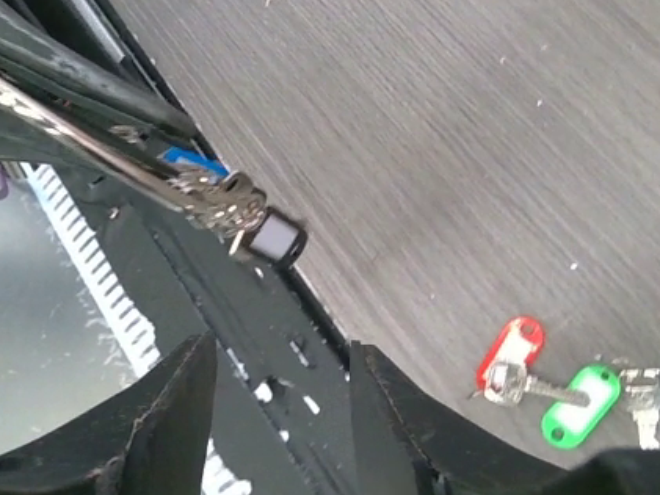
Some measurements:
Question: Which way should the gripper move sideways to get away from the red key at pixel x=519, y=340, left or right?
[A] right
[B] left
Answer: B

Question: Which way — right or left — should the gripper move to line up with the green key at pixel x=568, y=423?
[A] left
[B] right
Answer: B

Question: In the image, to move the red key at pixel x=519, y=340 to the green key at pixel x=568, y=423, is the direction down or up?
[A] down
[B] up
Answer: A

